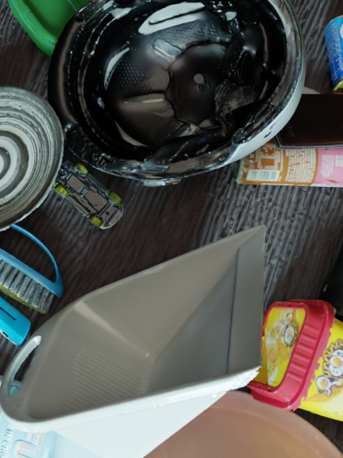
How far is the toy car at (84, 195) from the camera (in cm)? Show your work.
Edge pixels: (59, 170), (118, 221)
Physical span ≈ 8.8 cm
Span in pixels = √((118 - 59)² + (221 - 170)²) = 78 px
Focal length ≈ 730 px
Depth = focal length · physical span / span in pixels = 730 · 8.8 / 78 = 82.4 cm
